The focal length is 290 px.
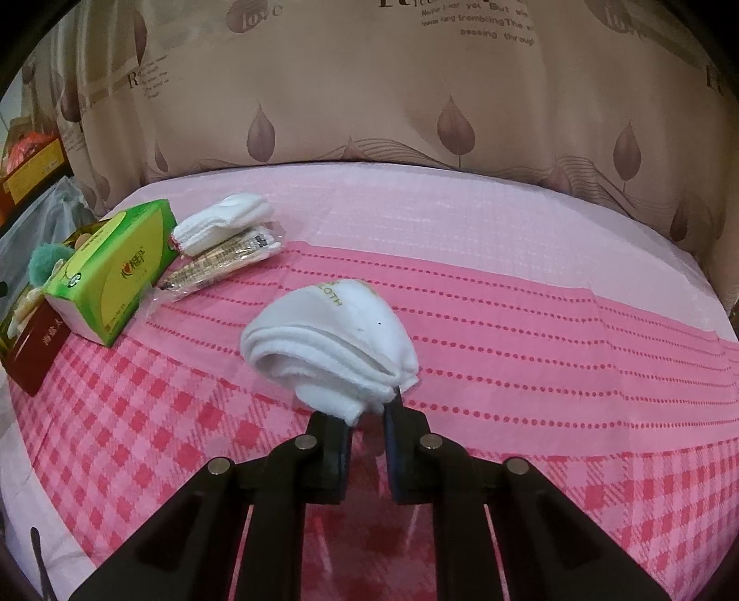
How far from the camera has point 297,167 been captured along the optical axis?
37.3 centimetres

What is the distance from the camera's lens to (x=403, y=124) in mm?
309

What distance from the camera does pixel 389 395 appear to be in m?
0.102

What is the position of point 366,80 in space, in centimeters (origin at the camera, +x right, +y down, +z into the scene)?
(-0.3, -28.7, 27.2)

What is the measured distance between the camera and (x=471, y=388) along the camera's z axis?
0.141 meters

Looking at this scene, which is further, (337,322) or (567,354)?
(567,354)

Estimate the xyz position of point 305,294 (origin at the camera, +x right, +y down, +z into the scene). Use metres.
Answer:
(-0.026, -0.007, 0.117)

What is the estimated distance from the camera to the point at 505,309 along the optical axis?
17.6 cm

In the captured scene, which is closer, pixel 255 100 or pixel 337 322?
pixel 337 322

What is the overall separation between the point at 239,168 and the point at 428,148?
306mm

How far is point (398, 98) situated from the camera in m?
0.283

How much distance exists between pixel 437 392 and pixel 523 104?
13.29 inches

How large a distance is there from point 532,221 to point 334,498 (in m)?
0.300

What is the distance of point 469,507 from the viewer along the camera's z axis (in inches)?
2.07

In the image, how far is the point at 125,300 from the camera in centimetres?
17.6

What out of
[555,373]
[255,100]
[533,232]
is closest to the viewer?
[555,373]

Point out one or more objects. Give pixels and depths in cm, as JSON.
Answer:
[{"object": "pink bed", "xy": [508, 259], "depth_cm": 21.2}, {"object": "white cloth", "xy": [333, 340], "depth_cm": 10.1}]

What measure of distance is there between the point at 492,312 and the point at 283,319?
13.3 cm
